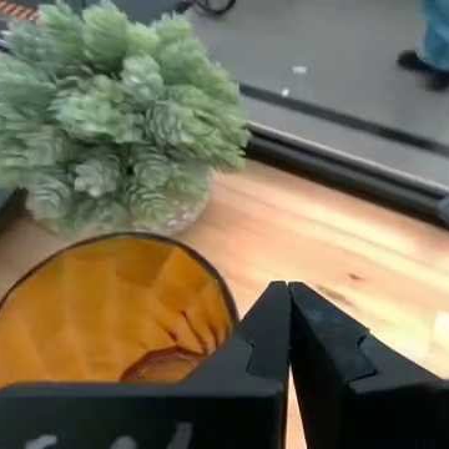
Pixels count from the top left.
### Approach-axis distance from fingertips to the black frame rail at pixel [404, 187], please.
19 centimetres

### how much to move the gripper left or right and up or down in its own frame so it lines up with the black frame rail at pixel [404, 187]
right: 10 centimetres; down: 2 centimetres

